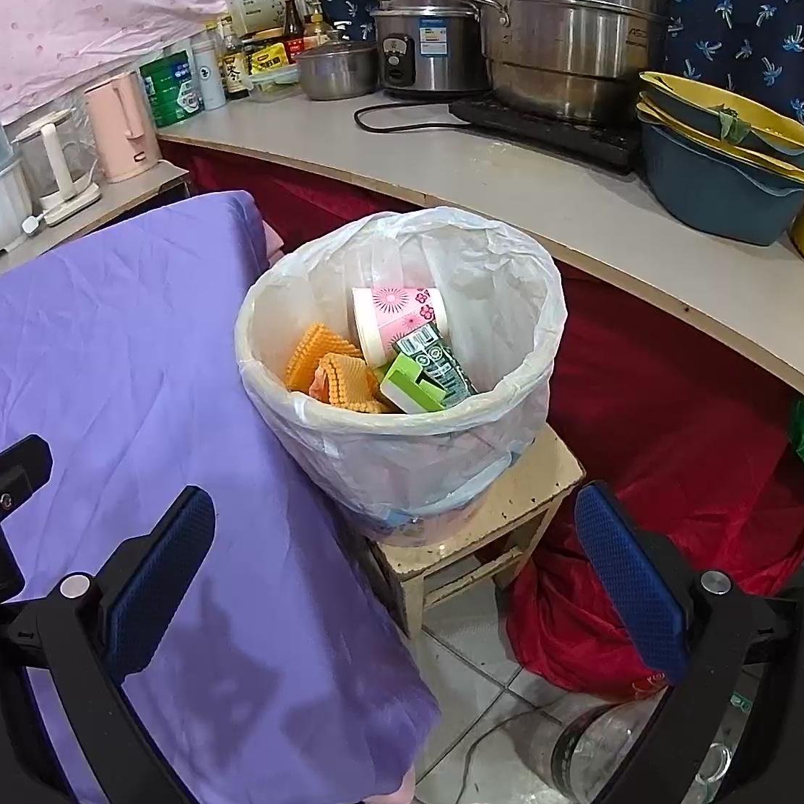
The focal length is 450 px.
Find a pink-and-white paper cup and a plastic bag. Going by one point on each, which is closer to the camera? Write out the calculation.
Pink-and-white paper cup: pixel (387, 315), depth ~ 41.9 cm
Plastic bag: pixel (399, 472), depth ~ 29.7 cm
Comparison: 29.7 < 41.9
Closer to the camera: plastic bag
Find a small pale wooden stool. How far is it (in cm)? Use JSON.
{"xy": [520, 504], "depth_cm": 48.6}
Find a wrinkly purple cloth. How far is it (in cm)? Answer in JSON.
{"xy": [283, 696], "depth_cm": 17.7}
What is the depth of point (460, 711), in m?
0.69
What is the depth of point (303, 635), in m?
0.20
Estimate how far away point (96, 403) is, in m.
0.32
